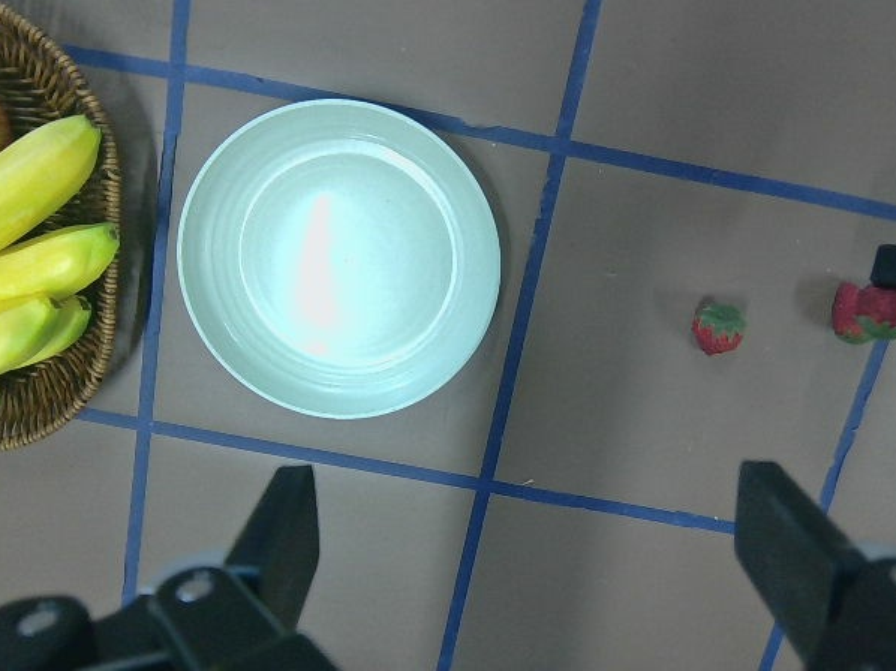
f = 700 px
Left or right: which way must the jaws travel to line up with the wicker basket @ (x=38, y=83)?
left
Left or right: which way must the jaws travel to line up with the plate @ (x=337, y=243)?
left
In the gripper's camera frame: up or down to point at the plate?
up
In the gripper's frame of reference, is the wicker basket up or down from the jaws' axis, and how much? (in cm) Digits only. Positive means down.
-11.7
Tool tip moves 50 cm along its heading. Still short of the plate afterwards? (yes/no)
no
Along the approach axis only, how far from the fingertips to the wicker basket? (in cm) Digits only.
27.8
